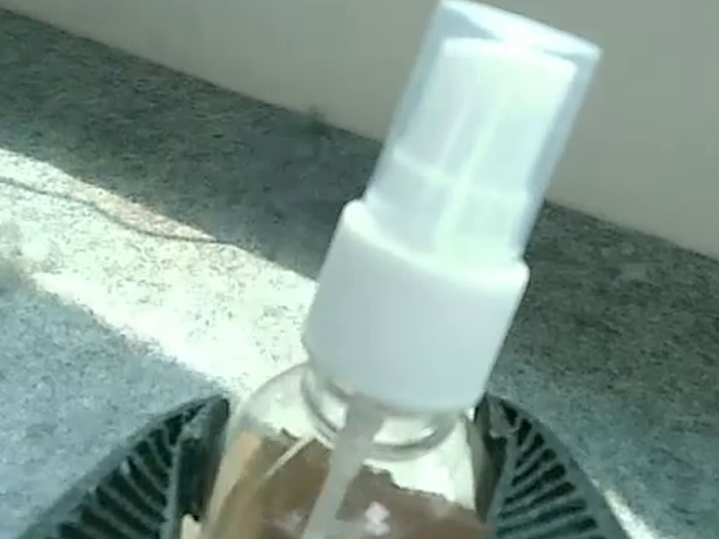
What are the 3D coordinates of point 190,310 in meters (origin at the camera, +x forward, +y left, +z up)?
(0.252, 0.057, -0.014)

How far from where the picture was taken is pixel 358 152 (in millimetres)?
343

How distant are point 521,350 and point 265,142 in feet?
0.50

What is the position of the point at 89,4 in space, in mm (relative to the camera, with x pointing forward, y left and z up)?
(391, 142, 140)

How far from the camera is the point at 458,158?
0.08 meters

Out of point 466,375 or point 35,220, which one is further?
point 35,220

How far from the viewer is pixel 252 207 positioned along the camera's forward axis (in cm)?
30.1

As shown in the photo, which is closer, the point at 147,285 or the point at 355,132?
the point at 147,285

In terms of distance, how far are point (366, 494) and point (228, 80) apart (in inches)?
12.54

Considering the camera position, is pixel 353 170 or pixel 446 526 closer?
pixel 446 526

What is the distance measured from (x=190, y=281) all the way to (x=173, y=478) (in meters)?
0.17

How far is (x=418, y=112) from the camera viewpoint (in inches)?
3.14

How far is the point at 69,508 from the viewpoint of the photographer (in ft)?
0.29

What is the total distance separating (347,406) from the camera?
0.290 ft

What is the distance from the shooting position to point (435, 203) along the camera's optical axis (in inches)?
3.11

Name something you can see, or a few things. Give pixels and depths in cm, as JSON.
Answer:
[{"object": "capped bottle", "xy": [332, 494], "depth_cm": 8.9}]

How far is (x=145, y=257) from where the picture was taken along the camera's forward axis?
0.27 metres
